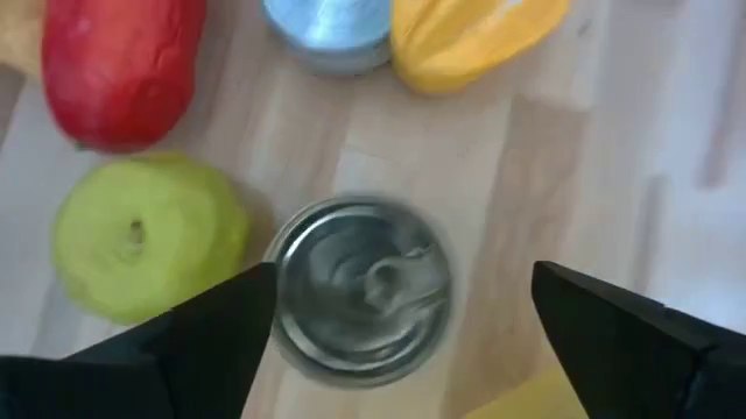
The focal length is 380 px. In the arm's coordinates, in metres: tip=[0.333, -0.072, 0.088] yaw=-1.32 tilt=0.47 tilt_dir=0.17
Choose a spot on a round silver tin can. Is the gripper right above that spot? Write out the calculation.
Round silver tin can: pixel (356, 251)
Going straight down, the gripper lands at: (395, 273)
Offset right in the picture ≈ -0.016 m
Offset up in the picture ≈ 0.009 m
Picture right, in the arm's axes = (cos(yaw), sin(yaw)) = (cos(-1.32), sin(-1.32)) = (0.248, -0.969)
Picture up, in the arm's axes = (-sin(yaw), cos(yaw)) = (0.969, 0.248)
Move = offset right × picture right + offset up × picture up = -0.016 × (0.248, -0.969) + 0.009 × (0.969, 0.248) = (0.005, 0.018) m
Goal = tip + move = (0.333, -0.072) + (0.005, 0.018) = (0.338, -0.054) m
Length of the move = √(0.005² + 0.018²) = 0.019 m
Lined up (within 0.02 m)? 0.019 < 0.02, so yes
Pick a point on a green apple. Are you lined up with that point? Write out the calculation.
Green apple: pixel (152, 226)
Going straight down, the gripper lands at: (395, 273)
Offset right in the picture ≈ -0.090 m
Offset up in the picture ≈ 0.018 m
Picture right, in the arm's axes = (cos(yaw), sin(yaw)) = (cos(-1.32), sin(-1.32)) = (0.248, -0.969)
Picture up, in the arm's axes = (-sin(yaw), cos(yaw)) = (0.969, 0.248)
Move = offset right × picture right + offset up × picture up = -0.090 × (0.248, -0.969) + 0.018 × (0.969, 0.248) = (-0.005, 0.092) m
Goal = tip + move = (0.333, -0.072) + (-0.005, 0.092) = (0.328, 0.020) m
Length of the move = √((-0.005)² + 0.092²) = 0.092 m
Lined up (within 0.02 m)? 0.092 ≥ 0.02, so no
